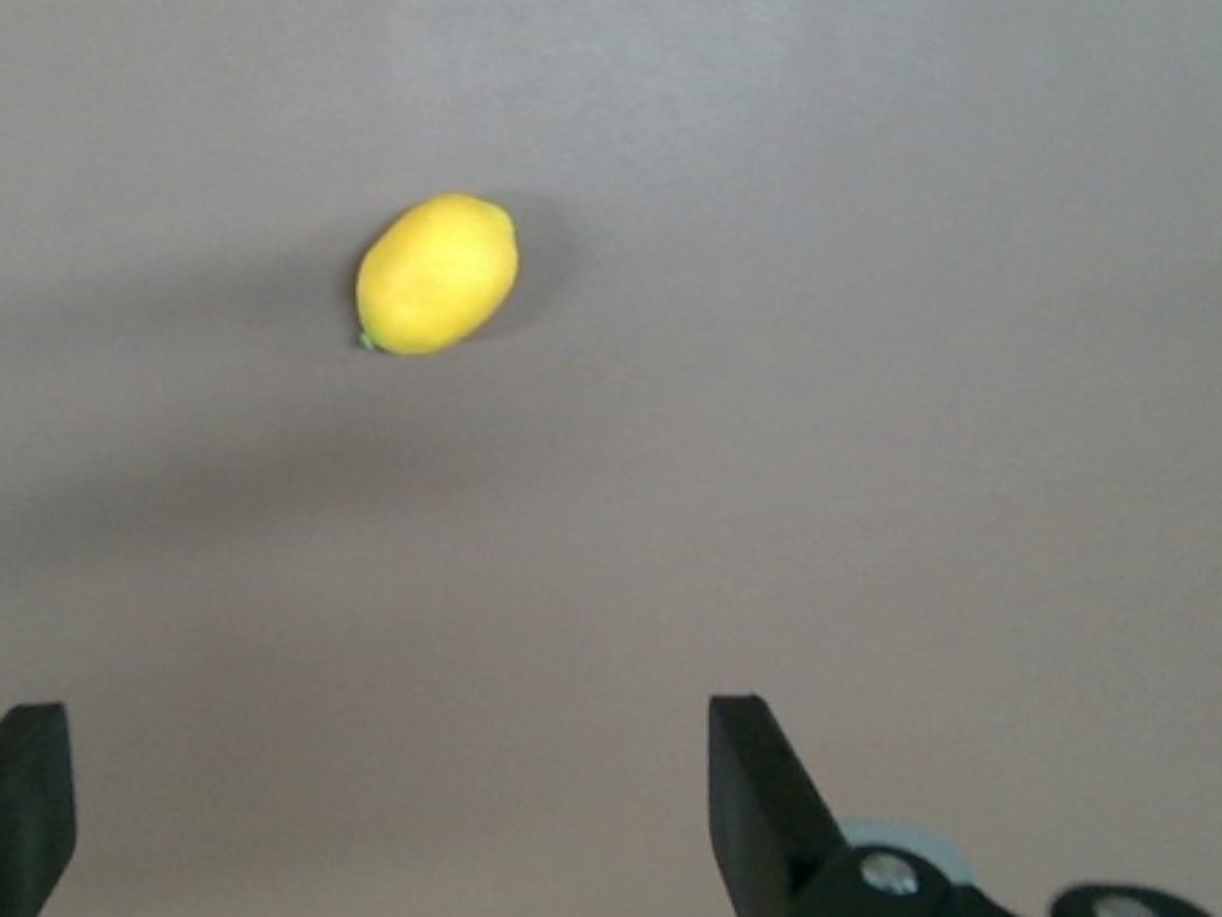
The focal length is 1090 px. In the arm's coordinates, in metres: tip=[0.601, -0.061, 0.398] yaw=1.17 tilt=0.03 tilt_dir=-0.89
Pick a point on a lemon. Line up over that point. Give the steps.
Lemon: at (435, 279)
Where the gripper would land: (443, 339)
Error right in the image: about -0.003 m
Error up in the image: about 0.029 m
Image right, in the arm's axes = (cos(yaw), sin(yaw)) = (cos(1.17), sin(1.17)) = (0.390, 0.921)
Image up, in the arm's axes = (-sin(yaw), cos(yaw)) = (-0.921, 0.390)
Move = error right * image right + error up * image up = -0.003 * (0.390, 0.921) + 0.029 * (-0.921, 0.390) = (-0.028, 0.009) m
Target = tip + move = (0.601, -0.061) + (-0.028, 0.009) = (0.573, -0.052) m
Length of the move = sqrt((-0.028)^2 + 0.009^2) = 0.029 m
Already lined up (within 0.02 m)? 0.029 >= 0.02, so no
